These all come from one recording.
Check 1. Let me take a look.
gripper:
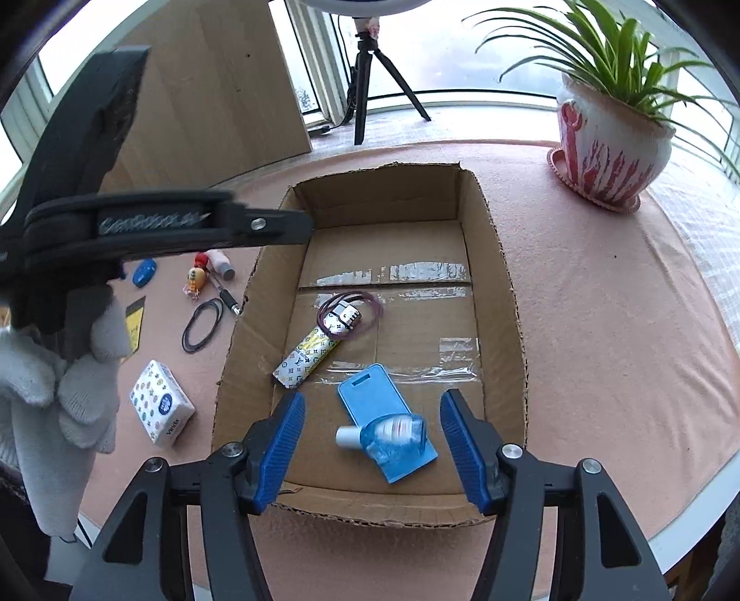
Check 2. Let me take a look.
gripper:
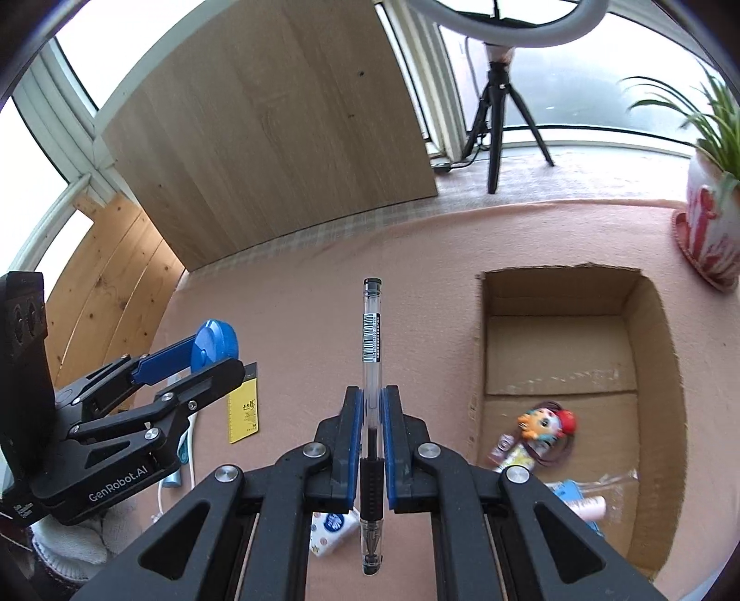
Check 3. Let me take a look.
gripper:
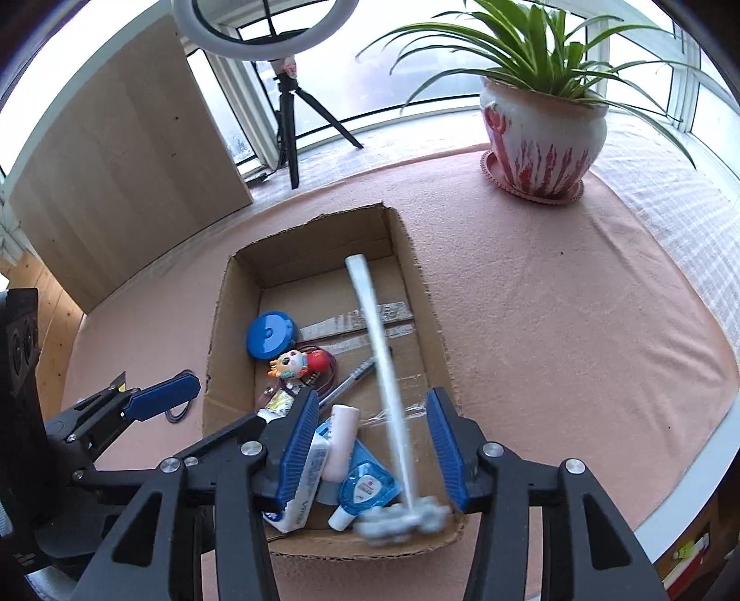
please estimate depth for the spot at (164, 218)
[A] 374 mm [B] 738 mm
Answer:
A
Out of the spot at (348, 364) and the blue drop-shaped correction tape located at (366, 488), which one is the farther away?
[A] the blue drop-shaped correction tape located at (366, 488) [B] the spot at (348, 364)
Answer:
B
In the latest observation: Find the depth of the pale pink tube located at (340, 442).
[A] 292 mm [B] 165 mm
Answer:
B
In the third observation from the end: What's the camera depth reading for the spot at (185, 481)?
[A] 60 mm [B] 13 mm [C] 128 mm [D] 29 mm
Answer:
A
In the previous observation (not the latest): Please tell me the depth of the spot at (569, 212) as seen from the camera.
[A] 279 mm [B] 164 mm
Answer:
A
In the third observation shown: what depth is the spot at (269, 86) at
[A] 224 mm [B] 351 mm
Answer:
B
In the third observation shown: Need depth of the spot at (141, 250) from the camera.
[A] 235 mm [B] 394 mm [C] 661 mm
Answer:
B
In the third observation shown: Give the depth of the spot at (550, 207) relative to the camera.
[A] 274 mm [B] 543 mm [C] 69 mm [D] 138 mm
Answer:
A
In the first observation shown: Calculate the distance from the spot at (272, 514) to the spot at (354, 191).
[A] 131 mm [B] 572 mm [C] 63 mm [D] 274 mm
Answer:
D
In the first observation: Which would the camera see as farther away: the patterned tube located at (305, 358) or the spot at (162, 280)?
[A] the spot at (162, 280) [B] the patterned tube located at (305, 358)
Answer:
A
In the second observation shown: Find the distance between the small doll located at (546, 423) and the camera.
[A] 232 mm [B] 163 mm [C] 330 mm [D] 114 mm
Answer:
B
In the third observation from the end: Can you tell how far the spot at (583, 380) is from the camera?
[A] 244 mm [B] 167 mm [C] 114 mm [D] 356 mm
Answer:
B
